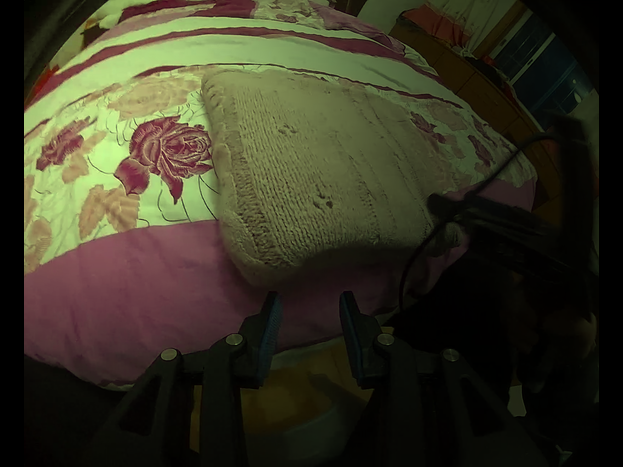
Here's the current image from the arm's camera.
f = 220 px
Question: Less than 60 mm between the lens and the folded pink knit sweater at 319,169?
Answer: no

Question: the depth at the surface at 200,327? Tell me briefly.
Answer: Roughly 122 mm.

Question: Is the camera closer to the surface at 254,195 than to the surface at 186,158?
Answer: yes

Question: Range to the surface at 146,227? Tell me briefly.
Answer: 124 mm from the camera.

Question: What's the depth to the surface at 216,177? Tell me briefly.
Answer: 160 mm or so.

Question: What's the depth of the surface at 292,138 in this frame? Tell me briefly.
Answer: Maybe 147 mm.

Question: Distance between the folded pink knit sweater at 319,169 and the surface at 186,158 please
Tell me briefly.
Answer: 113 mm or so.

